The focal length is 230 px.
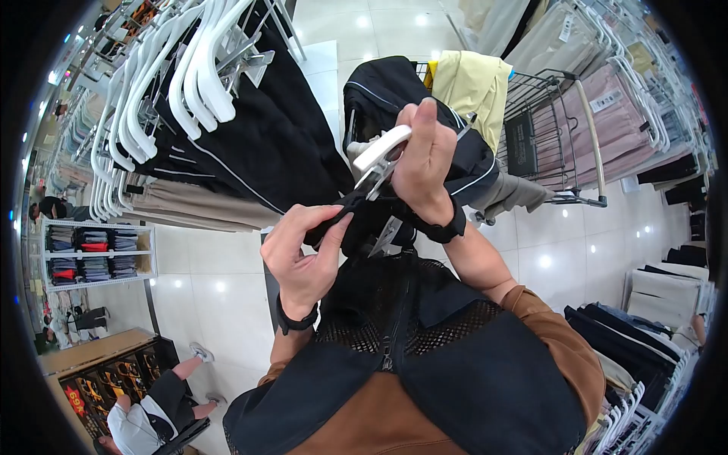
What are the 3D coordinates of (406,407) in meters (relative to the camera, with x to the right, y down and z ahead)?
(0.031, 0.146, 0.147)

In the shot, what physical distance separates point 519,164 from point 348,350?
0.876m

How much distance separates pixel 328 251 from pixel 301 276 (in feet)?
0.117

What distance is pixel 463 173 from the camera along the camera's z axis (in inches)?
22.54

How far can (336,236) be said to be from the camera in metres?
0.224

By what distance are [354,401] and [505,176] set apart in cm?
63.9

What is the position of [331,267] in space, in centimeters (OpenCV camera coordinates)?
(-3.6, 3.6, 22.1)

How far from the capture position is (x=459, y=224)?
253 mm

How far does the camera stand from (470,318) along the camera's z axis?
0.238 m

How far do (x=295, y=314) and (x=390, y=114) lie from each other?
2.159 ft

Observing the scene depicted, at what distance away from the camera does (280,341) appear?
30.6 centimetres

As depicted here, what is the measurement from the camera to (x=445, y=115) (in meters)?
0.708

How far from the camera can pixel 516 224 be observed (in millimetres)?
1385

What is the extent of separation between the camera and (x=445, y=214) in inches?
9.70

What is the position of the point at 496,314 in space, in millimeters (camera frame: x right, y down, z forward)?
(148, 99, 229)

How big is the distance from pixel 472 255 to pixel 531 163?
2.208 ft

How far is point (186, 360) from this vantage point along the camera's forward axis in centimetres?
145.1
